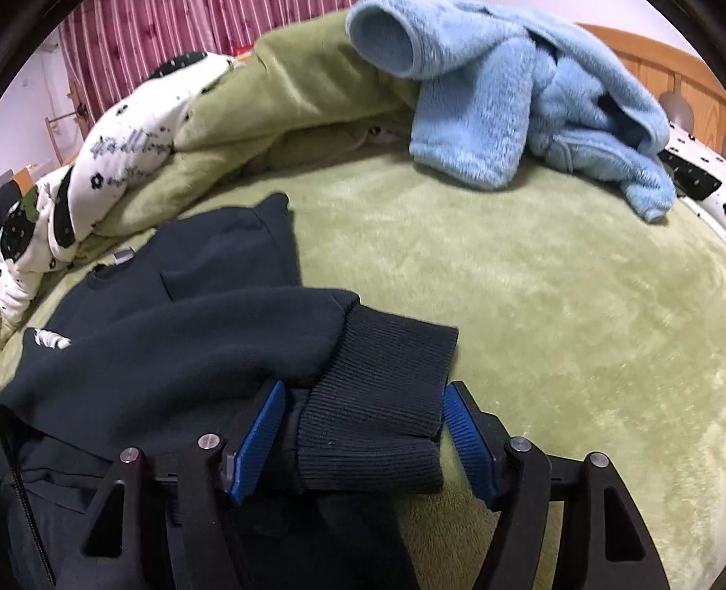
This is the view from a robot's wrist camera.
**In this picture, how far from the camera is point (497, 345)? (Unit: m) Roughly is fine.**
0.15 m

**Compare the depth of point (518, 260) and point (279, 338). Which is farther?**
point (518, 260)

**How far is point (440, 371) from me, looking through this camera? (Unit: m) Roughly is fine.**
0.13 m

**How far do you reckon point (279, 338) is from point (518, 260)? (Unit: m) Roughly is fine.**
0.17 m

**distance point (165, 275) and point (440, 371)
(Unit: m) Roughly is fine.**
0.25 m

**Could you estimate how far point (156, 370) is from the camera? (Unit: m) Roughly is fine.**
0.12 m

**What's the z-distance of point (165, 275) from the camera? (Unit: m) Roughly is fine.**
0.23 m

